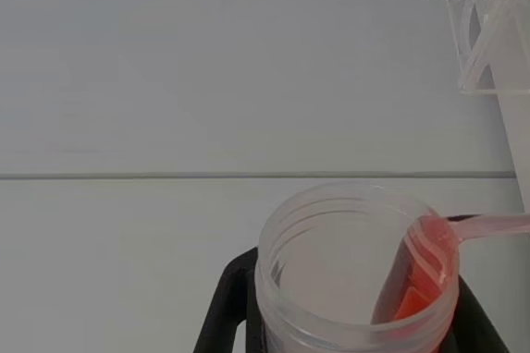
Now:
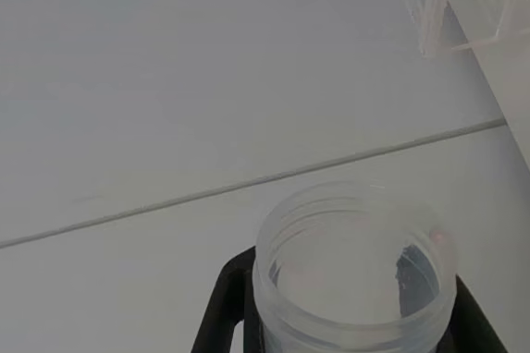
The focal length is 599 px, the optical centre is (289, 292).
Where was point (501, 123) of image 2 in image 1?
[510, 175]
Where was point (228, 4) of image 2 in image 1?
out of view
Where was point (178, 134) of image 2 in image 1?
[189, 106]
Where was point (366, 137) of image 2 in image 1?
[376, 156]
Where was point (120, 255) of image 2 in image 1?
[101, 214]
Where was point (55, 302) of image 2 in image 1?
[21, 246]
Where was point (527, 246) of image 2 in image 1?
[509, 300]
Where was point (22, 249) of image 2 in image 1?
out of view
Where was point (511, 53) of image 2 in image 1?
out of view
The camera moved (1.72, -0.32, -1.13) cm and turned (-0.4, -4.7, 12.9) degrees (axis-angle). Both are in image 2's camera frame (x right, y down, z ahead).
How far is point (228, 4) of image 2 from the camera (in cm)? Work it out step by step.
In image 1: out of view, so can't triangulate
Estimated depth ~ 48.2 cm
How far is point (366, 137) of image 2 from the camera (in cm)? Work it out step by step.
In image 1: (376, 156)
Lens distortion: small
With the camera's turn undone = (376, 156) rotated by (0.4, 4.7, -12.9) degrees = (393, 128)
Parallax in x = 393 - 366 = 27 px
Pixels from centre = 393 - 289 = 104 px
Depth = (focal length * move right - pixels from centre * move ahead) / parallax = (599 * 1.72 - 104 * (-1.13)) / 27 = (1030.28 - (-117.52)) / 27 = 1147.8 / 27 = 42.5 cm
